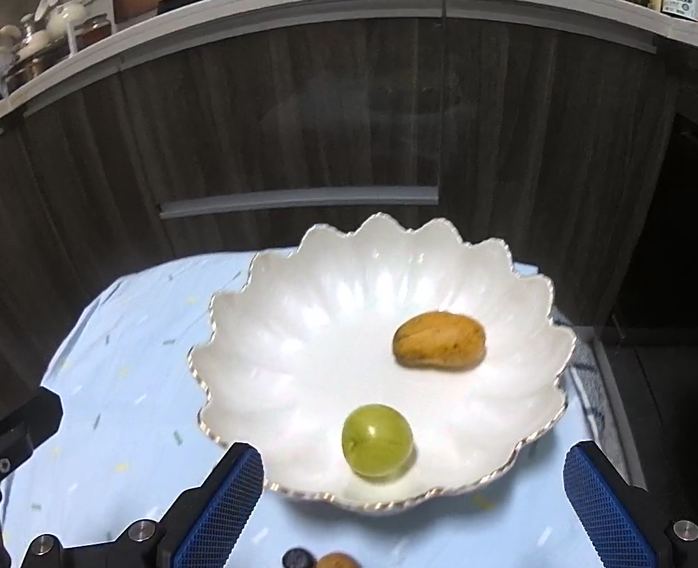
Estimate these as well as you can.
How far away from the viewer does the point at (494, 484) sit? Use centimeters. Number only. 24.1
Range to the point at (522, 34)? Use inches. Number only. 19.6
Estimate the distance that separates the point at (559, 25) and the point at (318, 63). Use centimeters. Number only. 38.5
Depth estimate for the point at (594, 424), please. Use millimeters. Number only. 262
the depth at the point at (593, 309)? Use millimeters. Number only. 811
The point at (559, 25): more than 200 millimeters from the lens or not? Yes.
